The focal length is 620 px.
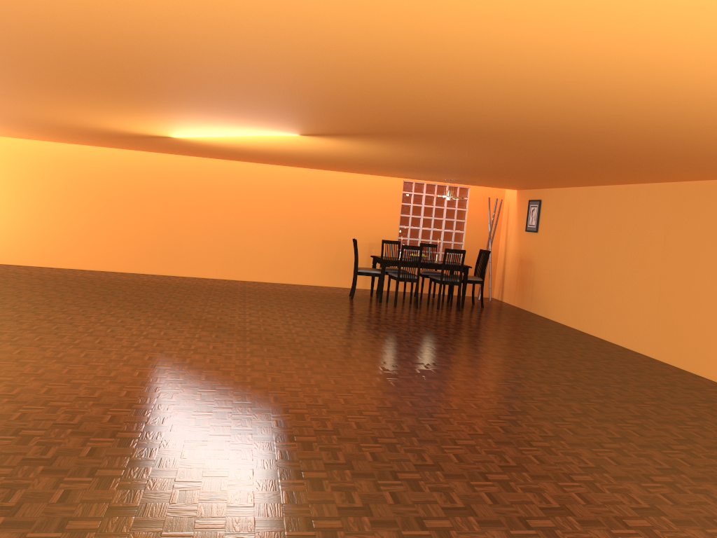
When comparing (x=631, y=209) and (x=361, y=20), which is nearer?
(x=361, y=20)

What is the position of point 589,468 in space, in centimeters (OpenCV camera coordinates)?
(113, 98, 303)

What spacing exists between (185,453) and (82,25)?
70.8 inches

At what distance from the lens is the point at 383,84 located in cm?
276

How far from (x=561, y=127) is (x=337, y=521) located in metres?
2.40

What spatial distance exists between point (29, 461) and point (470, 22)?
2372 millimetres

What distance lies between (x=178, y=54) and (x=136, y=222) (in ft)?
22.3

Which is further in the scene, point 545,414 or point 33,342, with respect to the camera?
point 33,342

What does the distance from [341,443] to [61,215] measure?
7.12 m

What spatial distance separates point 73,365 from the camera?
400 cm

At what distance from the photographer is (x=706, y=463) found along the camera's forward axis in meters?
3.26

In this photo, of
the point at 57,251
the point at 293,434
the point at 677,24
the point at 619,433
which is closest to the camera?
the point at 677,24

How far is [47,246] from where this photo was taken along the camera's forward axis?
8.70m

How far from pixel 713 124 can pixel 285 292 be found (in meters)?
6.11

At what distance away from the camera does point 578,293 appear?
7.48 metres

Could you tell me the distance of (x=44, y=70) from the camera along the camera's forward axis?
317cm

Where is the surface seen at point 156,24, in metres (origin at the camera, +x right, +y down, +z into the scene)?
(-0.69, -0.84, 2.13)

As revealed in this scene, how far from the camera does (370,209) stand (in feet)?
31.0

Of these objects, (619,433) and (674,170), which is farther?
(674,170)

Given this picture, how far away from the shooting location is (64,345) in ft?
14.8

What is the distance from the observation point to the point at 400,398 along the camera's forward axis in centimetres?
392

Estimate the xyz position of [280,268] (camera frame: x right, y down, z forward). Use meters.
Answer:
(-1.17, -0.01, 9.30)

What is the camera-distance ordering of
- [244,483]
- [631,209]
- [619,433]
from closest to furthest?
[244,483], [619,433], [631,209]
